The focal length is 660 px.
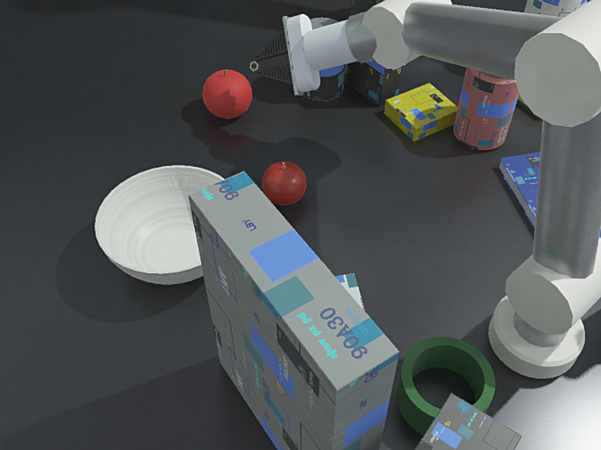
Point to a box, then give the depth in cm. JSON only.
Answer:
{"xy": [289, 326], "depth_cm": 46.4}

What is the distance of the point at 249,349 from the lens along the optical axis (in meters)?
0.599

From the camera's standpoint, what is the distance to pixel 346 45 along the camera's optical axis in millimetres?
830

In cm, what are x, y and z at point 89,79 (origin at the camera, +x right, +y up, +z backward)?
(-34.2, 23.6, -109.8)

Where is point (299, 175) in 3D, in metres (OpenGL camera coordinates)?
(-0.002, 0.066, -0.882)

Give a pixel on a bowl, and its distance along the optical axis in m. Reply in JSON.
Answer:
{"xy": [154, 224], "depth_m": 0.878}

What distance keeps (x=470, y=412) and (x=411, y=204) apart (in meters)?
0.433

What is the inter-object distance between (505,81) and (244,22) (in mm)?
527

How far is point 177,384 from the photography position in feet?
2.419

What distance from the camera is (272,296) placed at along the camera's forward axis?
1.576ft

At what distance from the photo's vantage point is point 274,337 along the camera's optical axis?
19.97 inches

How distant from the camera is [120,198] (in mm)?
847

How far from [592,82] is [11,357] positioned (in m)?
0.659

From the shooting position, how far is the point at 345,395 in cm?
44.6

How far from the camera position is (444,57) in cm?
70.1

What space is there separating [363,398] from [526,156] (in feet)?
1.969

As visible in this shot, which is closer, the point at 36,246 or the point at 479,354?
the point at 479,354
